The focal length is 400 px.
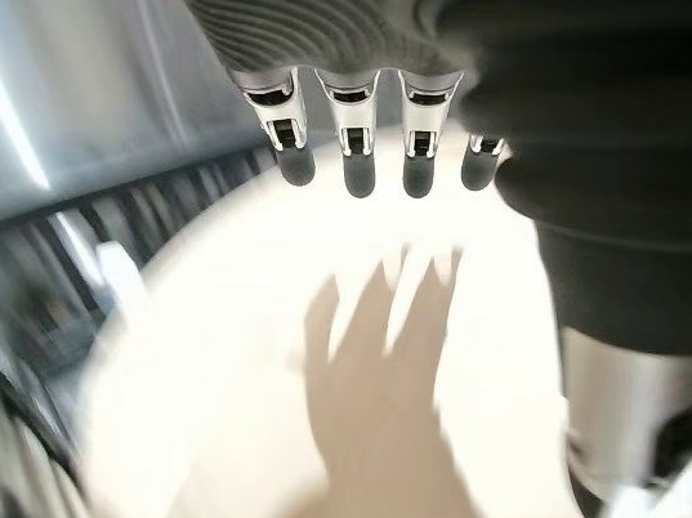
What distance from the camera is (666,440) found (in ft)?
0.212

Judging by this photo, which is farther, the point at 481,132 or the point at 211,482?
the point at 211,482

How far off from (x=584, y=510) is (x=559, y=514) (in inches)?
3.93

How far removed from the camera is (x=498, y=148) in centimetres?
14.7

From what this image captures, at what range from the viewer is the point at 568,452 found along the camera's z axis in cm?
8.1

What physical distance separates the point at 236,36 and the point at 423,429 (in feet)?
0.583

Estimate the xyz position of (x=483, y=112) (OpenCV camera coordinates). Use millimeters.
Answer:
(21, -22, 59)

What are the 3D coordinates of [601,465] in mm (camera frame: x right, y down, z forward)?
(49, 40, 74)

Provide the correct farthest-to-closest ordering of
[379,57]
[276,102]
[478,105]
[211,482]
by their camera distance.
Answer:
[211,482] → [276,102] → [379,57] → [478,105]

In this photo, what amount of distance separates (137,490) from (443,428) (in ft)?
0.461

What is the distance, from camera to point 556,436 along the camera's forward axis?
0.178m

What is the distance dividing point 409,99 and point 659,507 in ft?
0.422

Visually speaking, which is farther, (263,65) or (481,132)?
(263,65)

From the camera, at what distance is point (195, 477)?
188mm

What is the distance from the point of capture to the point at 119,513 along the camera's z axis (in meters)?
0.177

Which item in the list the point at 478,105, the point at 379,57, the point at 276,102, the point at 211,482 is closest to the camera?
the point at 478,105

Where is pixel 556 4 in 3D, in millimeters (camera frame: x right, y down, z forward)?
(24, -29, 45)

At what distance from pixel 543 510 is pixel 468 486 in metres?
0.031

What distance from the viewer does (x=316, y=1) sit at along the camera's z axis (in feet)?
0.227

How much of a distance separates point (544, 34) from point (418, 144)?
4.43 inches

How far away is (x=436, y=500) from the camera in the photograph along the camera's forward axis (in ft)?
0.576

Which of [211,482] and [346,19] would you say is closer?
[346,19]

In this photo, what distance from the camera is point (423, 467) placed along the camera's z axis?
0.605 feet
